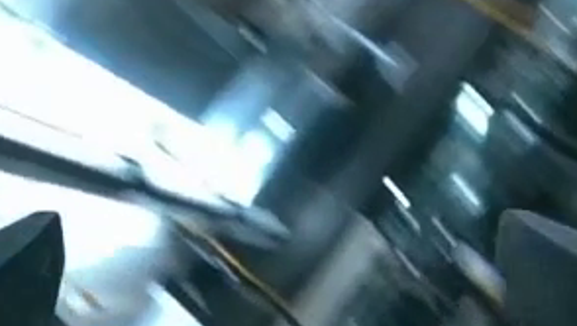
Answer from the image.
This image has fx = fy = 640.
The front-to-back separation from pixel [132, 55] back to pixel [464, 154] is 0.93 m.
Measured from the camera, pixel [320, 207] is 3.84 m away.
From the viewpoint of this photo, pixel [362, 36] is 3.93 m away.
Between pixel [521, 289] and pixel [407, 220], the more distant from the lens is pixel [407, 220].
